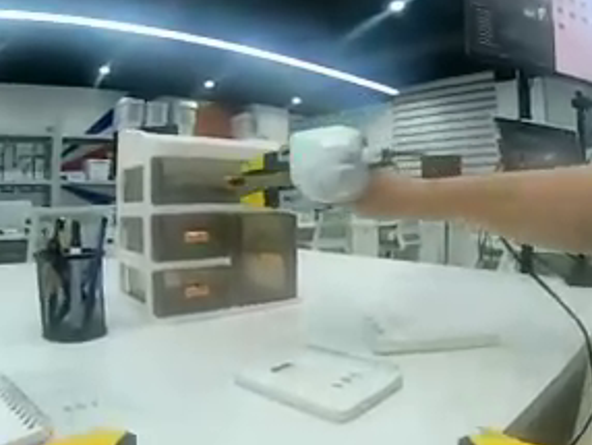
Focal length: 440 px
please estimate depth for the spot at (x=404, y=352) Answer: Approx. 1.3 ft
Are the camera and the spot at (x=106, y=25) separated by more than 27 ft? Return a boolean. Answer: False
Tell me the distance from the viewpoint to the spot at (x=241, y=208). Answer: Approx. 1.9 ft
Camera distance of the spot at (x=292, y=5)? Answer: Approx. 11.8 ft
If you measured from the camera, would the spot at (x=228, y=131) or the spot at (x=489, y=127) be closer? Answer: The spot at (x=489, y=127)
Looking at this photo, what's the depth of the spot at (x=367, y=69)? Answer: Approx. 16.8 ft
